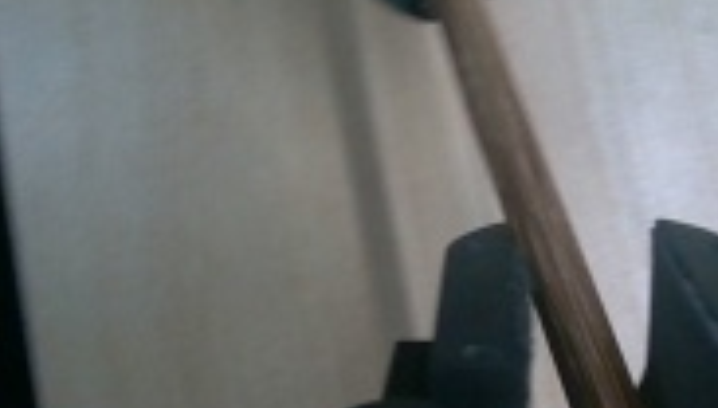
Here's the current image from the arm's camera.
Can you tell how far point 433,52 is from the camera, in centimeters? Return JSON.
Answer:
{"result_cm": 16.5}
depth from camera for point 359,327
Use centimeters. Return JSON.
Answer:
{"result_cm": 15.6}
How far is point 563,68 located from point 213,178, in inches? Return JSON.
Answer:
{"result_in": 2.7}
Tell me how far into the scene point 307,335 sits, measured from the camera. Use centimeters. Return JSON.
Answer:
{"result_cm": 15.6}
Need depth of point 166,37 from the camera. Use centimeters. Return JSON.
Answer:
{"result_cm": 17.1}
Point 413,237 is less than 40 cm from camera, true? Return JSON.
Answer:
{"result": true}
